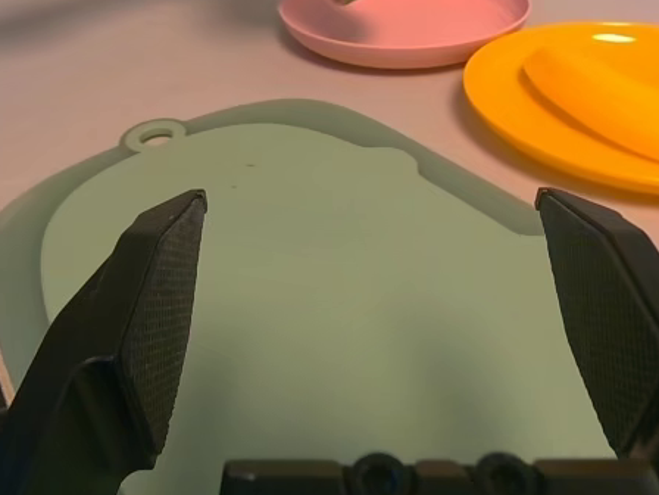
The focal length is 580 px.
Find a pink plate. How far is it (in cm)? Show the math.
Location: (428, 16)
Endpoints: (281, 17), (527, 17)
Apparent size = 527 - 281 = 246 px
True size ~ 18.1 cm
Depth = focal length * true size / apparent size = 580 * 18.1 / 246 = 42.7 cm
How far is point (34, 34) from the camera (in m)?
0.479
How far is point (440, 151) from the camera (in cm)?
31.5
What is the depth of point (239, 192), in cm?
28.5
